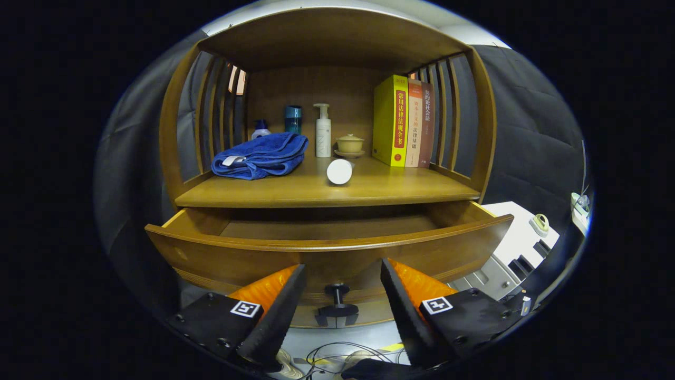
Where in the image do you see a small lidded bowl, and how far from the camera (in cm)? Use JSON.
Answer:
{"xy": [349, 144], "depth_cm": 45.0}

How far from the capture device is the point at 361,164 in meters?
0.411

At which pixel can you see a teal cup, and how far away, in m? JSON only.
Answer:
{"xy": [293, 119], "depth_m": 0.434}

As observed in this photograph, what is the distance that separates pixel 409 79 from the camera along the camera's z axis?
0.308m

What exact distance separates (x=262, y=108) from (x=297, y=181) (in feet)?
1.261

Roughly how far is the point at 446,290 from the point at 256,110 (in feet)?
2.072

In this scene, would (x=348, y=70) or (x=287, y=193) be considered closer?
(x=287, y=193)

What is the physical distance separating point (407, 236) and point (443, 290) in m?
0.069

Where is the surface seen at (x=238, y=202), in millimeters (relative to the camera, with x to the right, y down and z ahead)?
(-142, 9, 205)

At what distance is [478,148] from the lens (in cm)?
24.3

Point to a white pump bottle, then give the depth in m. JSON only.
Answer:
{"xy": [323, 132], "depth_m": 0.464}

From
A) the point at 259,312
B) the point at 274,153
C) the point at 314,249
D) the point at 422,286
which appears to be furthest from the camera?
the point at 274,153

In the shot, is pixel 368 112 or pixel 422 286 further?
pixel 368 112

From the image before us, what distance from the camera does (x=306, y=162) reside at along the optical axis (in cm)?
41.6

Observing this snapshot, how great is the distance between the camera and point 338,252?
0.135m

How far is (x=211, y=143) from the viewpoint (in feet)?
0.914

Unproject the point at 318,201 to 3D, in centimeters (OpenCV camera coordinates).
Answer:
(-3.1, 0.7, 21.5)

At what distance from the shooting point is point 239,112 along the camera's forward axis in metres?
0.398

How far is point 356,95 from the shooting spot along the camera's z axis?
1.541ft

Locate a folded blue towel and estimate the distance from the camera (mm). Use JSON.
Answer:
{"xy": [261, 155], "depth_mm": 282}

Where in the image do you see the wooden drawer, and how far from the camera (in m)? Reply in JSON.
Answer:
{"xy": [327, 253], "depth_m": 0.134}

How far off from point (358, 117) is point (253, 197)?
1.470ft

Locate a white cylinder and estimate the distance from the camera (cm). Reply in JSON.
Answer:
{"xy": [339, 171], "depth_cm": 25.2}
